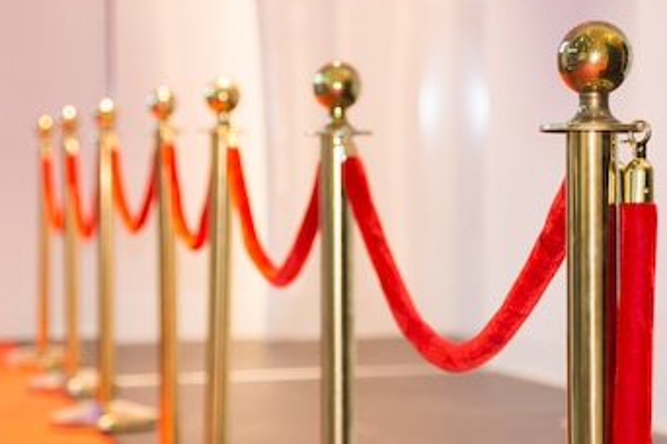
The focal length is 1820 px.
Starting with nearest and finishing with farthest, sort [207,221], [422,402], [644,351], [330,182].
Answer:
1. [644,351]
2. [330,182]
3. [207,221]
4. [422,402]

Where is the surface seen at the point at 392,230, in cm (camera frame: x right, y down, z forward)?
(35, 5, 1066)

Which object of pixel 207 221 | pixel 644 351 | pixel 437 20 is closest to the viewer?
pixel 644 351

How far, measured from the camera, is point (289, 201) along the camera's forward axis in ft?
35.0

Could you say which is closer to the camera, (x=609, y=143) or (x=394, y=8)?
(x=609, y=143)

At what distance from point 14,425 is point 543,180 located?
2.93 m

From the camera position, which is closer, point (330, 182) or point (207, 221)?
point (330, 182)

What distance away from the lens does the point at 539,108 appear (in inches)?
347

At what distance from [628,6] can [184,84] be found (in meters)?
4.12

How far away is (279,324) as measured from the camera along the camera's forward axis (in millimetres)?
10775

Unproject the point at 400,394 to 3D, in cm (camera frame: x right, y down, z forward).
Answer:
(30, 78, 821)

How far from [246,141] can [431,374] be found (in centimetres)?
270

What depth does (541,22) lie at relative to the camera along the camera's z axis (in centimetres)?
875

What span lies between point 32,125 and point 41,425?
4.24 m

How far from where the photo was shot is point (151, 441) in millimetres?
6814

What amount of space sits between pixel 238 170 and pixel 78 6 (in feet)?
22.0

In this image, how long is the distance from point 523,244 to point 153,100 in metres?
3.53

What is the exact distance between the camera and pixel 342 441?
3.56m

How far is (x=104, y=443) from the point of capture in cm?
681

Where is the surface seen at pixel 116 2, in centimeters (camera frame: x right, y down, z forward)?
(-134, -136, 1122)

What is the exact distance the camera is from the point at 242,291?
36.6 ft

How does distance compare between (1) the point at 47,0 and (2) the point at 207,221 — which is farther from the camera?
(1) the point at 47,0

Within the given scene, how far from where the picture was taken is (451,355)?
9.67ft
